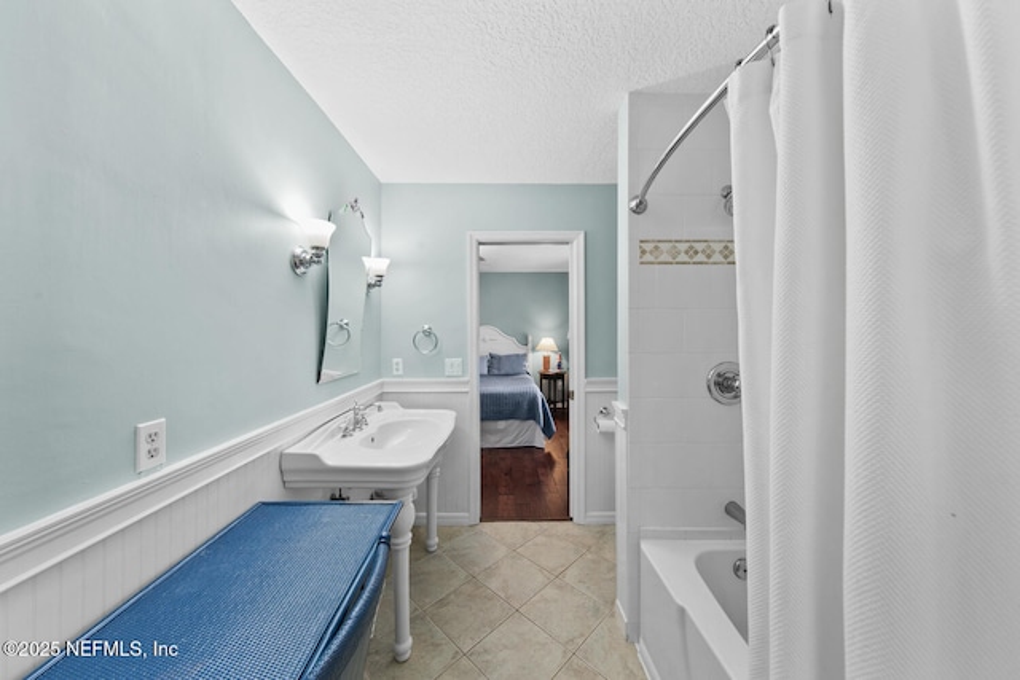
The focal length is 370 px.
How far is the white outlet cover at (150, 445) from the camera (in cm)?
88.1
